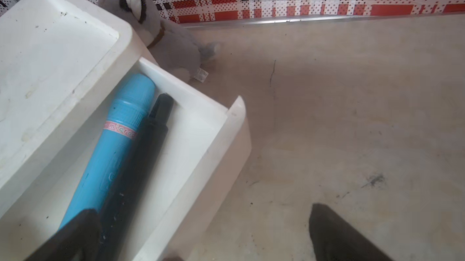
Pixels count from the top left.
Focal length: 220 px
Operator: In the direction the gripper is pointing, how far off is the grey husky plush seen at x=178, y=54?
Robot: The grey husky plush seen at x=178, y=54: 39.4 cm.
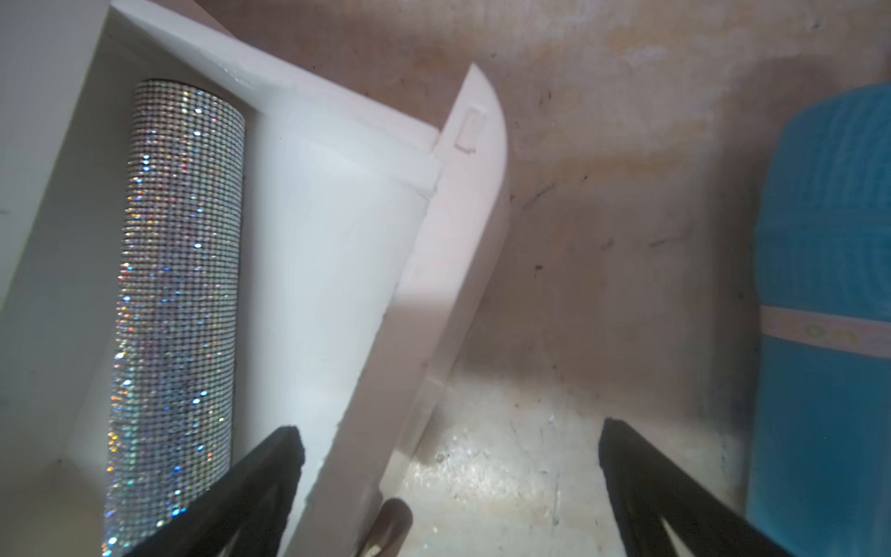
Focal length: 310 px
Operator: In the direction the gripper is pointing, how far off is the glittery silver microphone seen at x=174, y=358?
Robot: The glittery silver microphone seen at x=174, y=358: 3.8 cm.
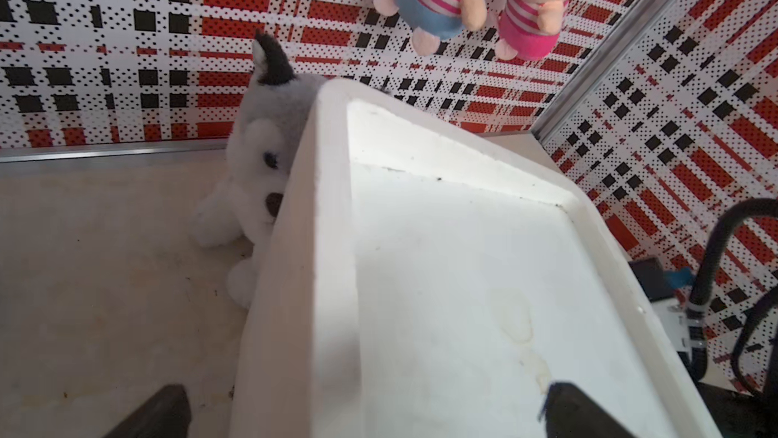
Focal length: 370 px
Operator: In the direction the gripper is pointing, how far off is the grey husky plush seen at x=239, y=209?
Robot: The grey husky plush seen at x=239, y=209: 19.5 cm.
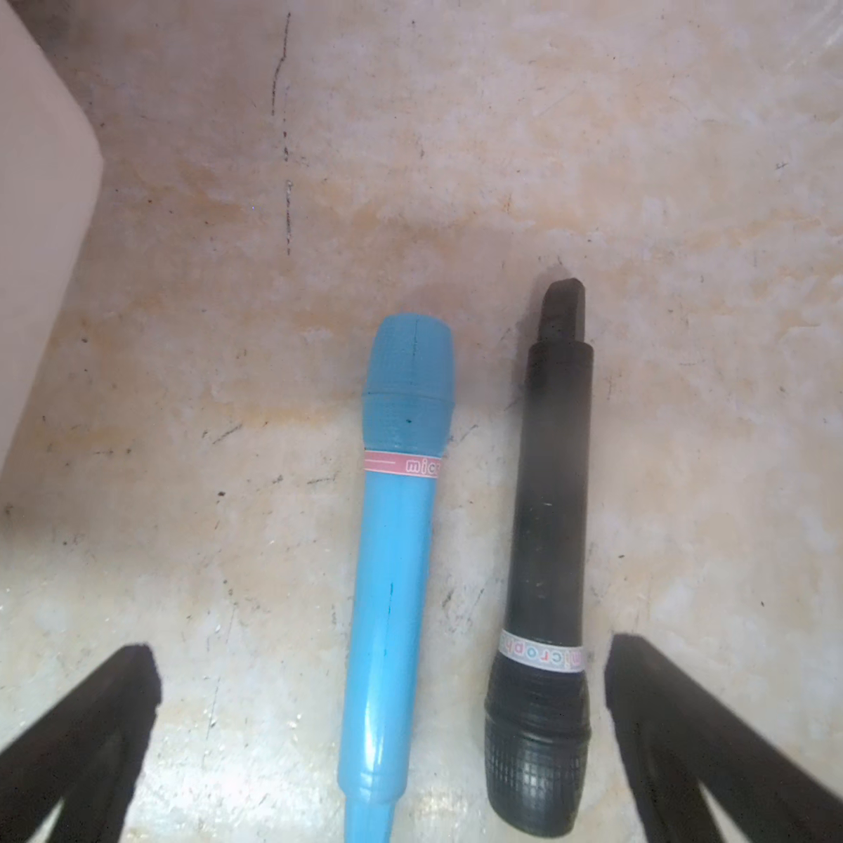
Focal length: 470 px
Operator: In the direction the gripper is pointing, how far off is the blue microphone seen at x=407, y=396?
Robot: The blue microphone seen at x=407, y=396: 13.3 cm.
